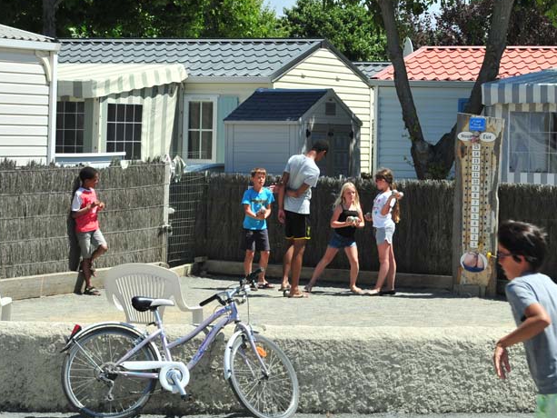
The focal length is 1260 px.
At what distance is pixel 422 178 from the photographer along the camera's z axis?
77.1 ft

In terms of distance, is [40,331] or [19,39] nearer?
[40,331]

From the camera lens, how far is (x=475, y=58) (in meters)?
28.6

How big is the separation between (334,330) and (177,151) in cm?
1778

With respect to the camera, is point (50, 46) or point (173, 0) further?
point (173, 0)

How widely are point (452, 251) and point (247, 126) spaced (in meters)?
7.92

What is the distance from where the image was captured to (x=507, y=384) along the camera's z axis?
870 centimetres

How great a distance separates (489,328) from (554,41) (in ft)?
115

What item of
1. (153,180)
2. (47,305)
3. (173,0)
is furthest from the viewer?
(173,0)

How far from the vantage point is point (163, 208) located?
17316mm

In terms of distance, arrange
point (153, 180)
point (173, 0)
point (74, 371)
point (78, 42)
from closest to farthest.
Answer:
1. point (74, 371)
2. point (153, 180)
3. point (78, 42)
4. point (173, 0)

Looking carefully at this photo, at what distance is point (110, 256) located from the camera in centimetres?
1623

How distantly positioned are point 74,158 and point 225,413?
1309 centimetres

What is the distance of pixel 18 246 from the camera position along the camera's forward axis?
14.7m

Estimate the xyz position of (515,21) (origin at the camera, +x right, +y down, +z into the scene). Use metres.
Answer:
(8.14, -6.44, 43.19)

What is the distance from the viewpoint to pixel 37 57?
62.7 feet

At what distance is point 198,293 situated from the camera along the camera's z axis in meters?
15.8

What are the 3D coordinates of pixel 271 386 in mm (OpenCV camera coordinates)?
(-48, 1175, 8300)

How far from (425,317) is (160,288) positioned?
16.0ft

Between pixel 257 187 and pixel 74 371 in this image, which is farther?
pixel 257 187

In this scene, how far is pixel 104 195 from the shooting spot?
16.1 m

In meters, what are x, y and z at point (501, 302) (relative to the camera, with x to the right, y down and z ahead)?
(2.72, 1.14, 15.36)

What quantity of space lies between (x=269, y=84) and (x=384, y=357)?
57.1ft
